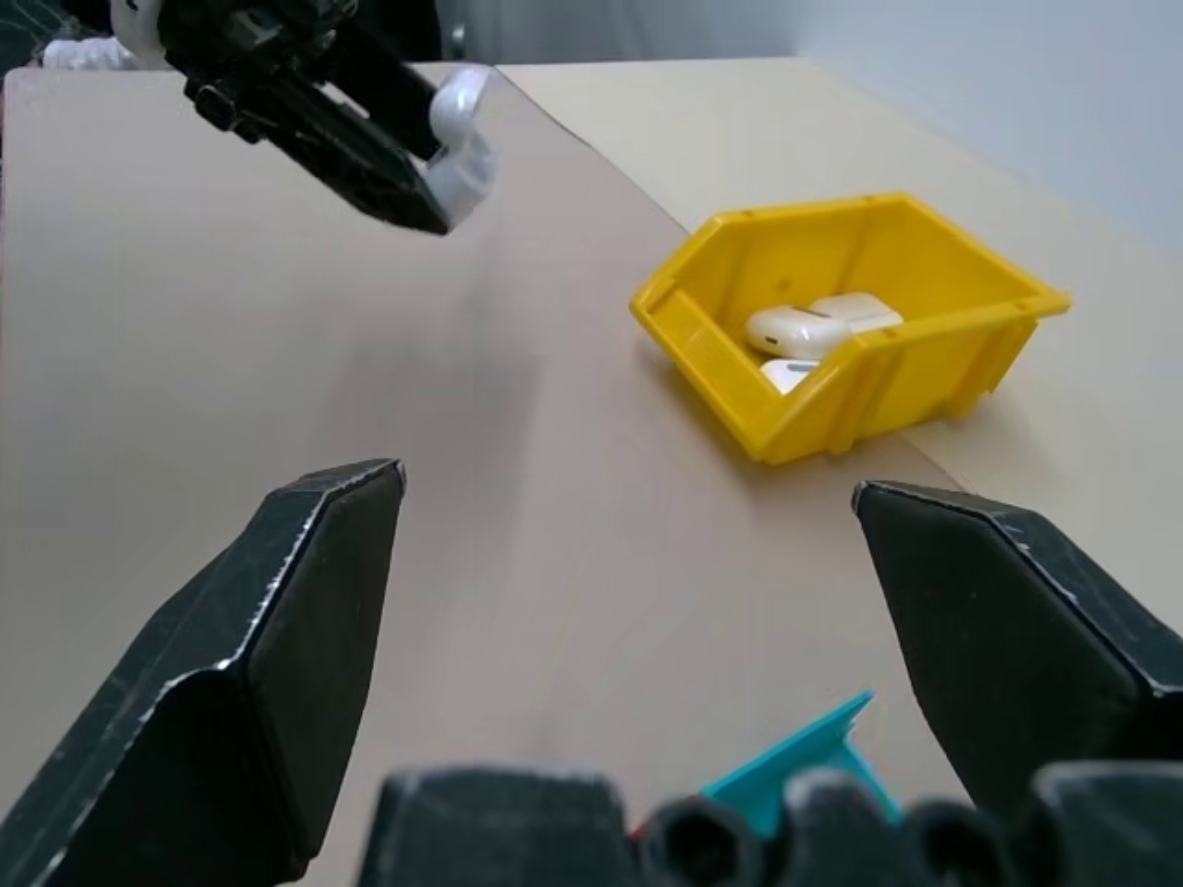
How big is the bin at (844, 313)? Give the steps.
True span ≈ 14.7 cm
Edge pixels: (742, 211), (946, 415)
Span in the image = sqrt((946 - 742)^2 + (415 - 211)^2) = 288 px
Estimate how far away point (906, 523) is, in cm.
8.8
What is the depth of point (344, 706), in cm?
7.5
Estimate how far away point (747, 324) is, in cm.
39.1
